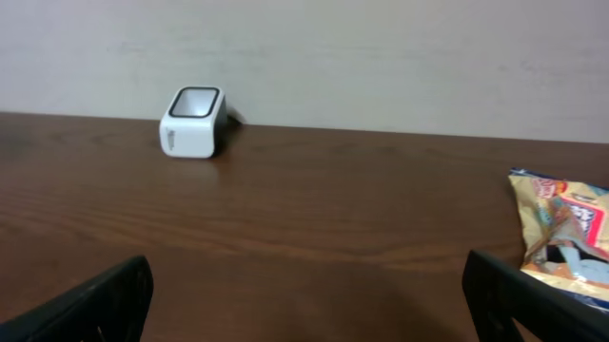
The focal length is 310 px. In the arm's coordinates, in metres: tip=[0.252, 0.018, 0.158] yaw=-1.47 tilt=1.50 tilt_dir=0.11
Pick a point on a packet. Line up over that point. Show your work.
Packet: pixel (563, 205)
Spot straight below the gripper: below the picture
Gap right in the picture: about 0.291 m
Gap up in the picture: about 0.219 m
Picture right, in the arm's axes = (cos(yaw), sin(yaw)) = (cos(-1.47), sin(-1.47)) = (0.101, -0.995)
Picture up, in the arm's axes = (-sin(yaw), cos(yaw)) = (0.995, 0.101)
Move = gap right * picture right + gap up * picture up = 0.291 * (0.101, -0.995) + 0.219 * (0.995, 0.101) = (0.247, -0.267) m
Target = tip + move = (0.252, 0.018) + (0.247, -0.267) = (0.499, -0.249) m
Distance to move = sqrt(0.247^2 + (-0.267)^2) = 0.364 m
Lined up before moving (within 0.02 m)? 0.364 >= 0.02, so no
